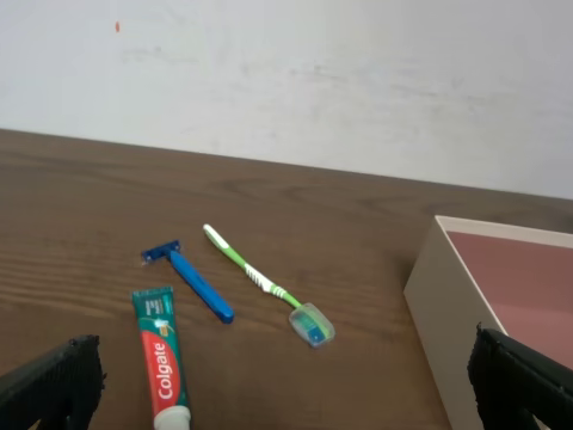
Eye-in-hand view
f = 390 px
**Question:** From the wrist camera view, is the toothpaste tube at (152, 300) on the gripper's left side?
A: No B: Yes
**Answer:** B: Yes

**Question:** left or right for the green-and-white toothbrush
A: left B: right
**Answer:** B: right

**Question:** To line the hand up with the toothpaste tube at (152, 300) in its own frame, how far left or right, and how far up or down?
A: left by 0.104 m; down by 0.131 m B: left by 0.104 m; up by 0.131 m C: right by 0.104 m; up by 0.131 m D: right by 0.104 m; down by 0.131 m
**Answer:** A: left by 0.104 m; down by 0.131 m

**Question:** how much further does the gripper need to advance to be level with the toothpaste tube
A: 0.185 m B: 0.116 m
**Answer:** A: 0.185 m

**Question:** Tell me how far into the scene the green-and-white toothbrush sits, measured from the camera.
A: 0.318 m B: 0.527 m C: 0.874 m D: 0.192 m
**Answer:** A: 0.318 m

